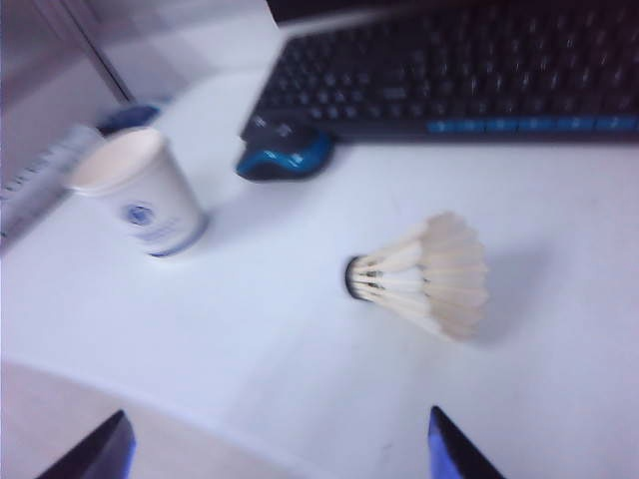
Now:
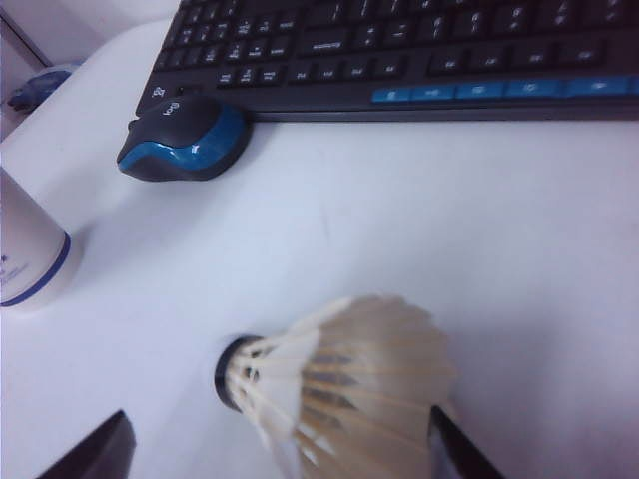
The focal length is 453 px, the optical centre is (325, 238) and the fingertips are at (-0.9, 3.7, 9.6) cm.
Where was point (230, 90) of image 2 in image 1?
[320, 122]
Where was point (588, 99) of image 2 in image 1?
[569, 132]
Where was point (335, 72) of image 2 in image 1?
[401, 112]
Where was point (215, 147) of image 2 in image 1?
[314, 158]
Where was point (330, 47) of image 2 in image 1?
[398, 96]
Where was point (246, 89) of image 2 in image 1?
[332, 121]
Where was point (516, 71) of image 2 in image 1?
[525, 114]
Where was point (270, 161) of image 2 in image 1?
[350, 169]
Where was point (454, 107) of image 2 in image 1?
[484, 136]
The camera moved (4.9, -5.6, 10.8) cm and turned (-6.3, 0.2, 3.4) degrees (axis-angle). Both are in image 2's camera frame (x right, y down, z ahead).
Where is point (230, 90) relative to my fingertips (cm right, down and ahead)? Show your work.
In image 1: (320, 122)
Lens distortion: small
Without the rotation = (320, 122) rotated by (6.3, -0.2, -3.4) degrees = (310, 68)
Shift in x = 310 - 230 = 80 px
Pixels from centre = 310 - 325 = -15 px
Depth = (focal length * move right - pixels from centre * move ahead) / shift = (453 * 4.9 - (-15) * 10.8) / 80 = (2219.7 - (-162)) / 80 = 2381.7 / 80 = 29.8 cm
Right of the camera = (x - centre x) * depth / focal length = (230 - 325) * 29.8 / 453 = -6.2 cm
Down from the camera = (y - centre y) * depth / focal length = (90 - 238) * 29.8 / 453 = -9.7 cm
Offset = (right, down, depth) - fingertips = (-6.2, -9.7, 29.8) - (-0.9, 3.7, 9.6) = (-5.3, -13.4, 20.2) cm
Between the fingers? no
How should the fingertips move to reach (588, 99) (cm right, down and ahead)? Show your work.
In image 1: (569, 132)
Lens distortion: small
Without the rotation = (569, 132) rotated by (6.3, -0.2, -3.4) degrees = (567, 63)
Shift in y = 63 - 99 = -36 px
Pixels from centre = 63 - 238 = -175 px
Depth = (focal length * move down - pixels from centre * move ahead) / shift = (453 * (-5.6) - (-175) * 10.8) / (-36) = (-2536.8 - (-1890)) / (-36) = -646.8 / (-36) = 18.0 cm
Right of the camera = (x - centre x) * depth / focal length = (588 - 325) * 18.0 / 453 = 10.5 cm
Down from the camera = (y - centre y) * depth / focal length = (99 - 238) * 18.0 / 453 = -5.5 cm
Offset = (right, down, depth) - fingertips = (10.5, -5.5, 18.0) - (-0.9, 3.7, 9.6) = (11.4, -9.2, 8.4) cm
Between the fingers? no
